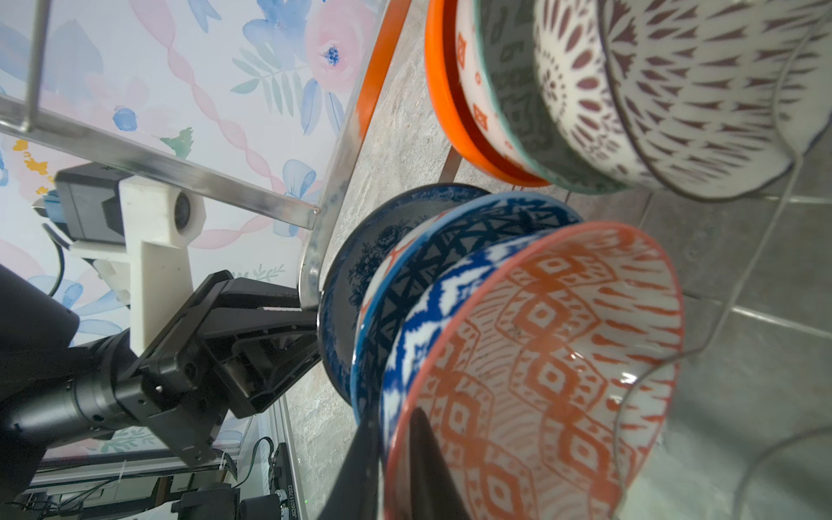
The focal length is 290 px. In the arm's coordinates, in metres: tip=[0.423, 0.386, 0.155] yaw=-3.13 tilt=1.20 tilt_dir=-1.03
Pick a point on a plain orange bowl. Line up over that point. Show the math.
Plain orange bowl: at (455, 118)
Where the gripper would land: (454, 424)
Offset right in the picture ≈ 0.038 m
Offset up in the picture ≈ 0.102 m
Picture right, in the arm's axes = (cos(yaw), sin(yaw)) = (cos(-3.13), sin(-3.13)) = (-1.000, -0.012)
Picture up, in the arm's axes = (-sin(yaw), cos(yaw)) = (0.012, -1.000)
Move = offset right · picture right + offset up · picture up = 0.038 · (-1.000, -0.012) + 0.102 · (0.012, -1.000) = (-0.037, -0.102) m
Target = tip + move = (0.423, 0.386) + (-0.037, -0.102) = (0.386, 0.284) m
Length of the move = √((-0.037)² + (-0.102)²) = 0.109 m
Lined up before moving (within 0.02 m)? 0.109 ≥ 0.02, so no
